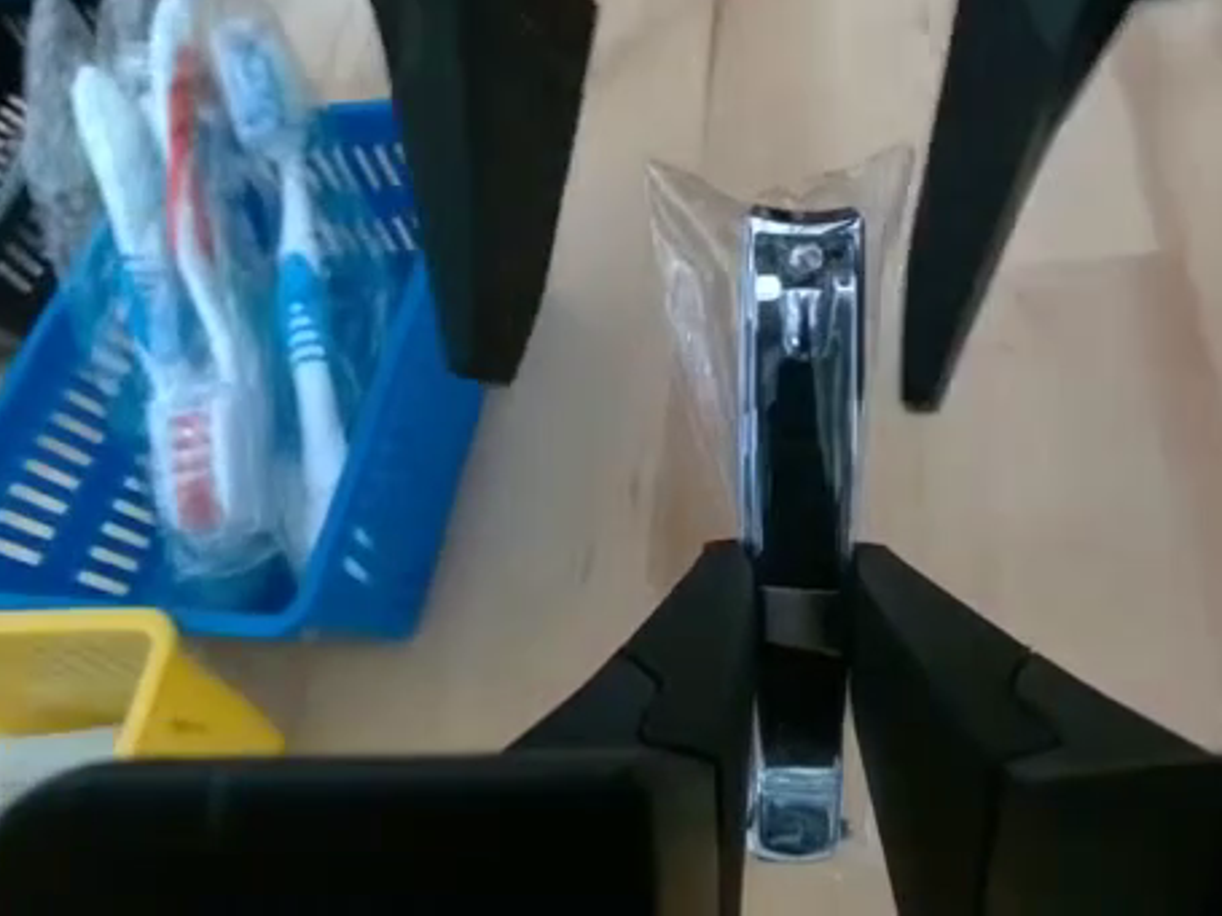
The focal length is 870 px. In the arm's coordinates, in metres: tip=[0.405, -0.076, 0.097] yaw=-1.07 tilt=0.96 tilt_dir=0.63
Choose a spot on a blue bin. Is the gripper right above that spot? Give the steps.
Blue bin: pixel (36, 538)
Where the gripper would land: (801, 591)
Offset right in the picture ~ -0.200 m
Offset up in the picture ~ 0.058 m
Picture right, in the arm's axes = (cos(yaw), sin(yaw)) = (cos(-1.07), sin(-1.07)) = (0.480, -0.877)
Picture up, in the arm's axes = (-sin(yaw), cos(yaw)) = (0.877, 0.480)
Move = offset right * picture right + offset up * picture up = -0.200 * (0.480, -0.877) + 0.058 * (0.877, 0.480) = (-0.045, 0.203) m
New position = tip + move = (0.405, -0.076) + (-0.045, 0.203) = (0.360, 0.127) m
Length of the move = sqrt((-0.045)**2 + 0.203**2) = 0.208 m
Lined up (within 0.02 m)? 0.208 >= 0.02, so no
